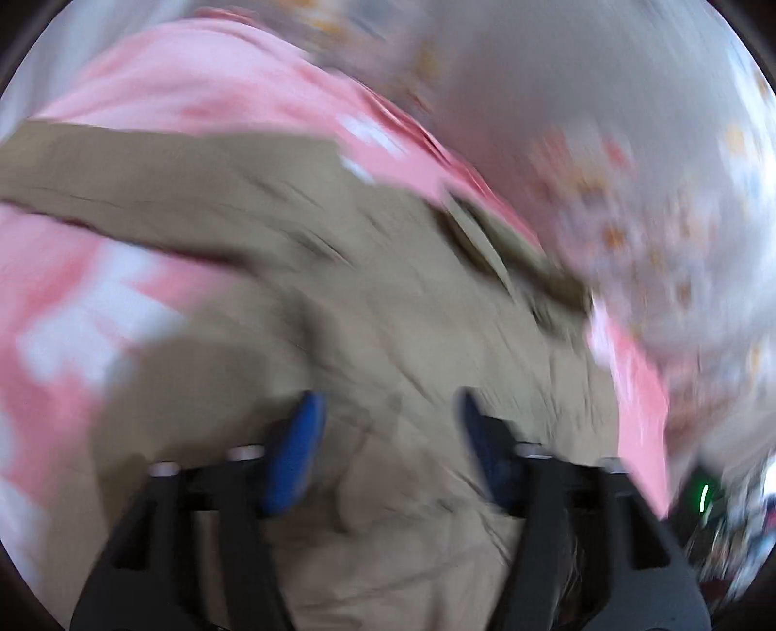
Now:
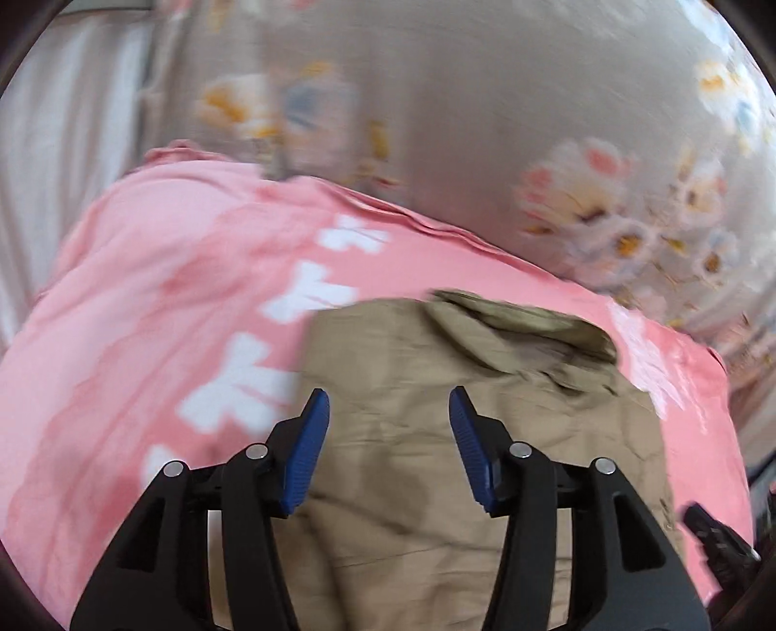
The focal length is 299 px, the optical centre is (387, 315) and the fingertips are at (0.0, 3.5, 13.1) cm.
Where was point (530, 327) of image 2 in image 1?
[524, 258]
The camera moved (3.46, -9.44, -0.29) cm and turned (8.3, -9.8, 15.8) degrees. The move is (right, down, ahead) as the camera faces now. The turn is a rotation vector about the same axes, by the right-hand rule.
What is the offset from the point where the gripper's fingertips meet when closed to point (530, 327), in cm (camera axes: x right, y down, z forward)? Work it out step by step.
Match in image 1: (524, 258)
Lens distortion: too large to triangulate
Depth ≈ 32.8 cm
Right of the camera ≈ 17.2 cm
Down from the camera ≈ 1.4 cm
Offset = (right, down, depth) - fingertips = (17.2, 1.4, 32.8) - (0.0, 3.5, 13.1) = (17.2, -2.1, 19.7) cm
Between the fingers? no
